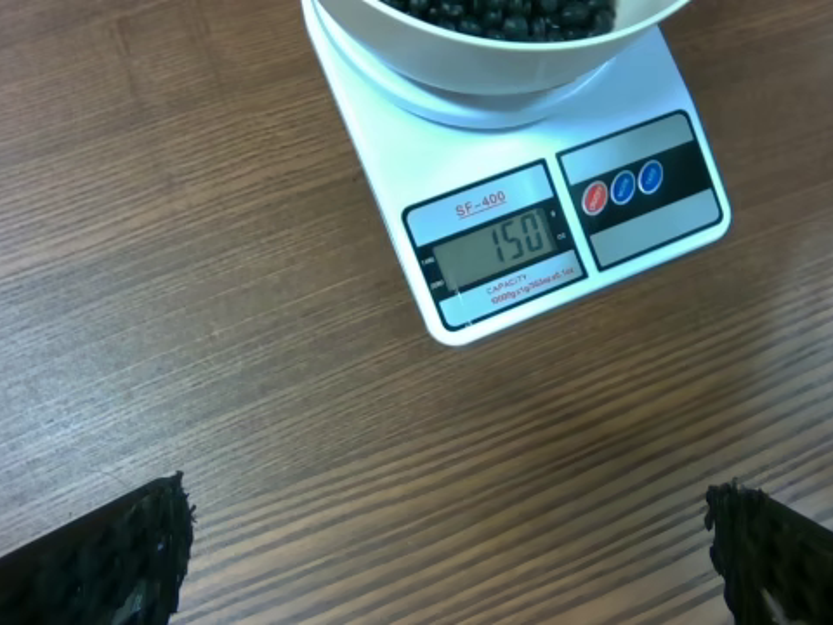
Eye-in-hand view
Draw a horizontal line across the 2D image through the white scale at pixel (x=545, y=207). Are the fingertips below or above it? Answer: below
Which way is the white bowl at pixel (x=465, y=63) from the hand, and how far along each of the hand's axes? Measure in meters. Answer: right 0.001 meters; up 0.065 meters; forward 0.118 meters
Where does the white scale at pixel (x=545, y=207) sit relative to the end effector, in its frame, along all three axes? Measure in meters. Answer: right 0.035 meters; up 0.006 meters; forward 0.169 meters
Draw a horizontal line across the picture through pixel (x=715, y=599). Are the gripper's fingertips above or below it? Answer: above
